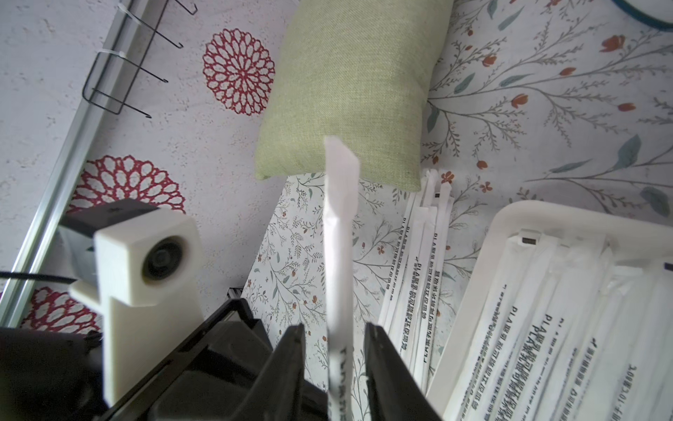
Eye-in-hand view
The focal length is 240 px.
Q: Where is the square green fabric pillow seen at column 361, row 50 left-right relative to the gripper fingers, and how far?
A: right: 29 millimetres
Q: What is the current distance between the fingertips and the shallow white rectangular storage box seen at column 566, row 216?
A: 208 millimetres
Q: Compute the distance along the gripper's forward axis from the finger tips to the square green fabric pillow seen at column 361, row 50.
A: 252 millimetres
